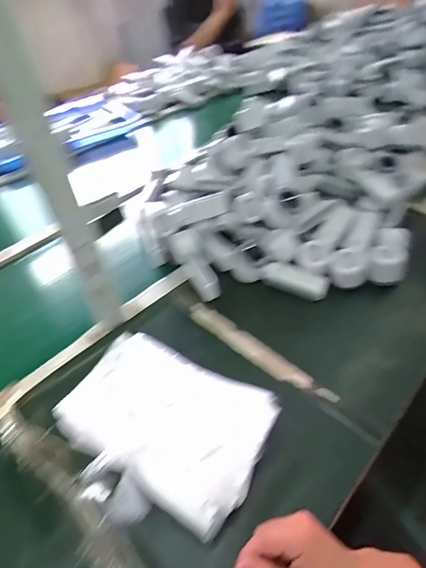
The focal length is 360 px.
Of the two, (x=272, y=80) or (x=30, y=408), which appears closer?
(x=30, y=408)

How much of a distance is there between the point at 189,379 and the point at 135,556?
19.7 cm

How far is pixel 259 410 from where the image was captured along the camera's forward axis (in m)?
0.45

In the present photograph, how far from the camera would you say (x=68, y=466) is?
0.46 meters

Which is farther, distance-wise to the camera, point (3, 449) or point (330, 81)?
point (330, 81)

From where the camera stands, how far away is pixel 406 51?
1.27 m

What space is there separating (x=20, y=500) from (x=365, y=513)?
495 mm

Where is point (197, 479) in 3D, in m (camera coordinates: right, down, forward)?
(-0.018, 0.215, 0.401)

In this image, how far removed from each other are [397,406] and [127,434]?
362 mm

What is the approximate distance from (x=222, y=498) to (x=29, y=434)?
28.1 cm

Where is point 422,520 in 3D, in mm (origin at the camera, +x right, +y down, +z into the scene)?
(737, 828, 1279)

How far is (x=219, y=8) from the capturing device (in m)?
1.61

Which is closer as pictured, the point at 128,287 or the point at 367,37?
the point at 128,287

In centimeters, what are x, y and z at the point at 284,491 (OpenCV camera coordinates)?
(9.4, 27.3, 48.0)

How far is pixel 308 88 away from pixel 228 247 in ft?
3.08

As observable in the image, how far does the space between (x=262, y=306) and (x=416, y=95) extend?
0.96 m

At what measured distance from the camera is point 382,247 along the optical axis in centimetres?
67.6

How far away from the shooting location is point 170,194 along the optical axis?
2.627ft

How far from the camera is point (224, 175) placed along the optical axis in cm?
83.1

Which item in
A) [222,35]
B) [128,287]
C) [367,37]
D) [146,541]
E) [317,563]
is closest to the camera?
[317,563]

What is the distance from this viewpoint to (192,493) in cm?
39.5

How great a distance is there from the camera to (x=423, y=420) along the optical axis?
4.015ft

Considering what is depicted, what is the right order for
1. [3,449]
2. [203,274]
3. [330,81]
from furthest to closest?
[330,81] > [203,274] > [3,449]
